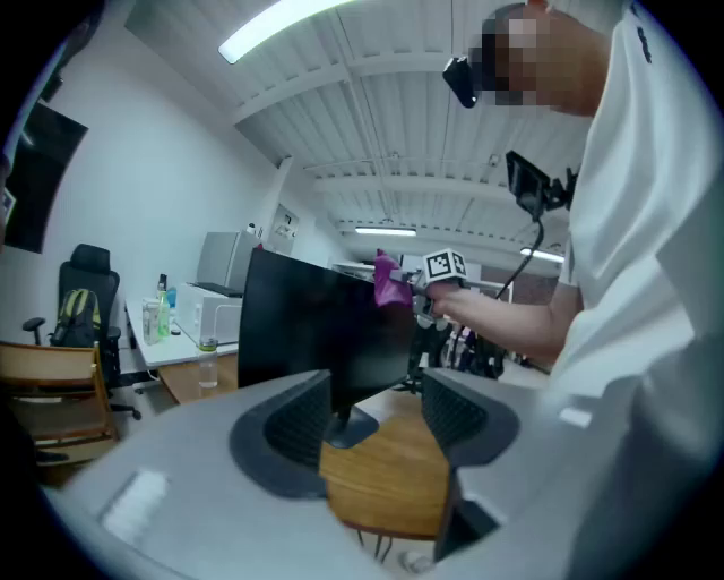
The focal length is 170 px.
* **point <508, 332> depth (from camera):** 0.24 m
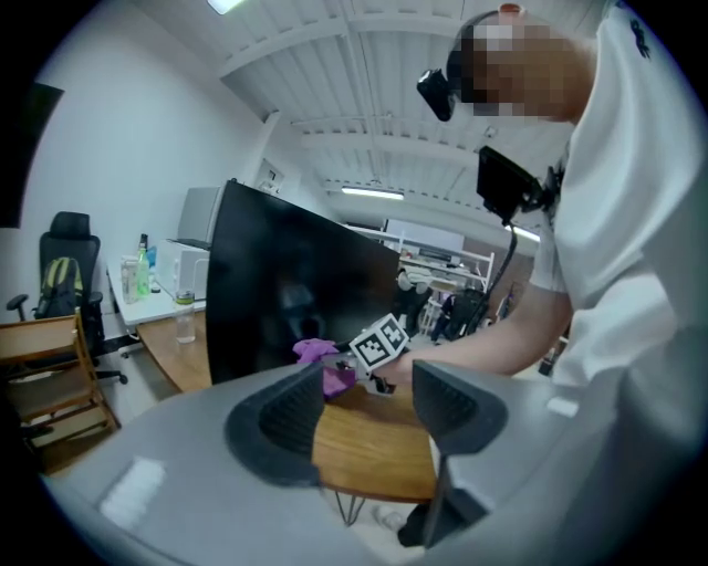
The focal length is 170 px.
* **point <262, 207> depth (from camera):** 0.23 m
